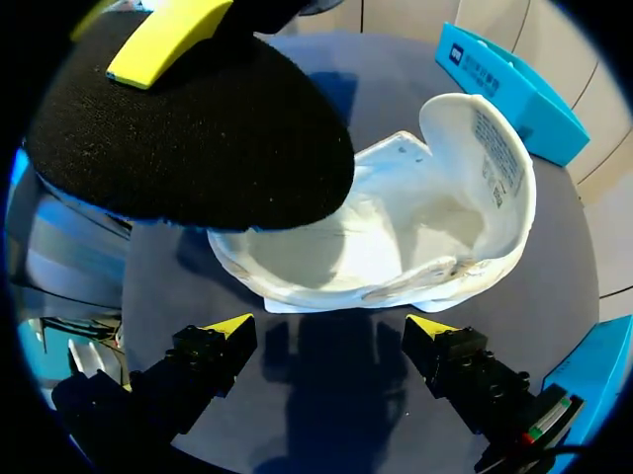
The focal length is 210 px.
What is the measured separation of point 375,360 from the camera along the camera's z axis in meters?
0.17

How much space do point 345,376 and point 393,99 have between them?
1.305ft

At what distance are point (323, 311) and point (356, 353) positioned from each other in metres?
0.05

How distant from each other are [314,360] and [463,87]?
0.58 meters

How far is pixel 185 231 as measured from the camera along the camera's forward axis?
0.22 m

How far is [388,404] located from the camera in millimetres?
154

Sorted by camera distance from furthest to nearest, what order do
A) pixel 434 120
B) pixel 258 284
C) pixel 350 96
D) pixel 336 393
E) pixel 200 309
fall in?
pixel 350 96
pixel 200 309
pixel 336 393
pixel 258 284
pixel 434 120

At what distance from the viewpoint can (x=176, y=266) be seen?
205 mm

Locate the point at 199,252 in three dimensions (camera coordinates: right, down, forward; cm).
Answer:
(-15.4, 1.1, 20.9)

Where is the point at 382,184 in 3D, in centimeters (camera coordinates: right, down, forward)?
(3.6, -4.1, 13.8)

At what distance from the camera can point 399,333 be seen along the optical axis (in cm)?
17.7

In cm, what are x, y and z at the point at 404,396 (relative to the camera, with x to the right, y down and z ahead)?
(7.2, 15.2, 15.5)

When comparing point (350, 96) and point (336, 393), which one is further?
point (350, 96)

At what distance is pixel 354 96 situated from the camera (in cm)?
28.4

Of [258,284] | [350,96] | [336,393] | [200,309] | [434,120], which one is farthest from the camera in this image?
[350,96]

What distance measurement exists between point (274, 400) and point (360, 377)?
9.0cm

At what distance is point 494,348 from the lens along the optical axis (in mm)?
160

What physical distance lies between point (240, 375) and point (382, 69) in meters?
0.57

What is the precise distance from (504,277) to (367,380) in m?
0.20

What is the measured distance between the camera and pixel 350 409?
0.15 metres

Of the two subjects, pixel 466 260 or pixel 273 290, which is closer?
pixel 466 260

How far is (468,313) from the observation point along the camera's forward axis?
177 mm

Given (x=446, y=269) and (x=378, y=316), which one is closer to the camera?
(x=446, y=269)
